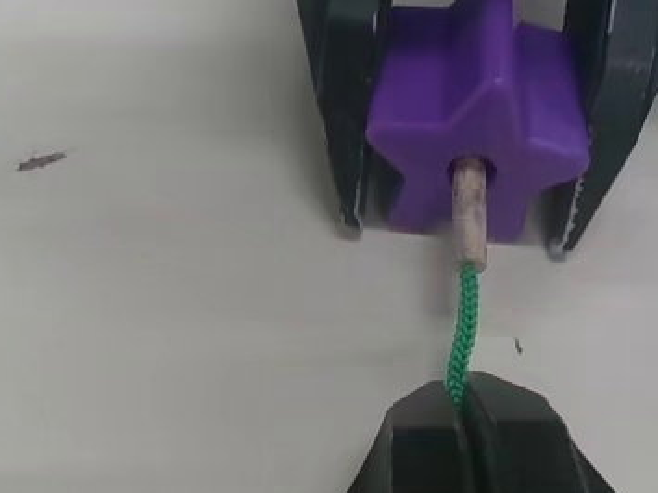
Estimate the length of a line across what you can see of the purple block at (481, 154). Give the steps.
Real span ≈ 3.6 cm
Opposite edges: (450, 6), (500, 241)
Span in the image = sqrt((500 - 450)^2 + (241 - 6)^2) = 240 px
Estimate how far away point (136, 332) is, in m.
0.101
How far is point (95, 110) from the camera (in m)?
0.123
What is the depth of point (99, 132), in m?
0.120
